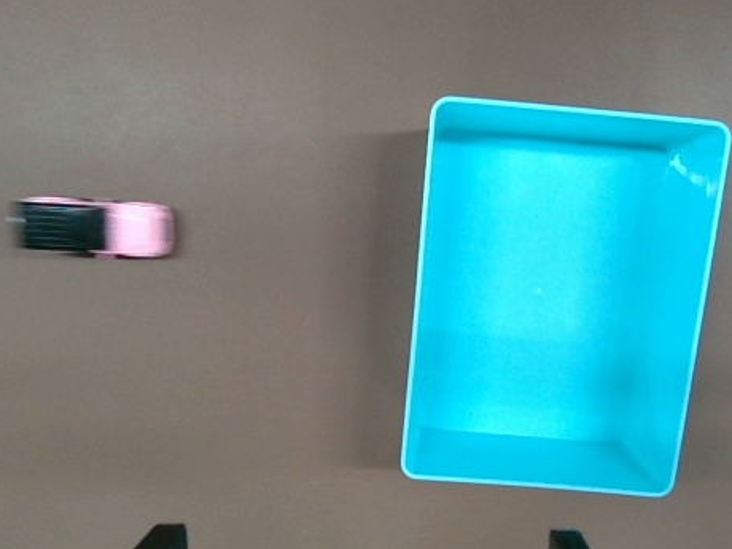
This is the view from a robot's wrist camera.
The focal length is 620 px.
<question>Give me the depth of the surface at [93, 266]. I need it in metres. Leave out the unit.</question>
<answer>0.634</answer>
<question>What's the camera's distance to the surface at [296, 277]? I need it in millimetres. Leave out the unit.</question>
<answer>617</answer>
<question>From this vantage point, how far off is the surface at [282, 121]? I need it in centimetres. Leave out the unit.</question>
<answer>60.2</answer>
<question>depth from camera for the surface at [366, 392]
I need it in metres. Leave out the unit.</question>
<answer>0.624</answer>
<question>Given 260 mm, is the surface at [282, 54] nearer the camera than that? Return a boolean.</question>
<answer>False</answer>
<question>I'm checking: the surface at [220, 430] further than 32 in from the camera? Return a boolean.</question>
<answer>False</answer>
